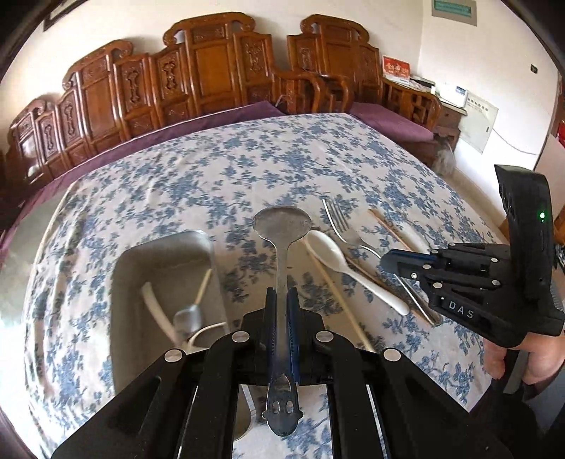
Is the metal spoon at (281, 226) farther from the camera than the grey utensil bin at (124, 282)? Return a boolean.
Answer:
False
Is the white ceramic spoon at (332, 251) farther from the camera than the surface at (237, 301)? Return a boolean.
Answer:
True
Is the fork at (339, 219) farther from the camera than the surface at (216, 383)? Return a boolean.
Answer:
True
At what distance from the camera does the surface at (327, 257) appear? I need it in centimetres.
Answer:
26.9 cm
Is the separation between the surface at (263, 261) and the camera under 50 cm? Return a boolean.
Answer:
True
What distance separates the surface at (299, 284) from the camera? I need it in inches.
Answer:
9.6 in
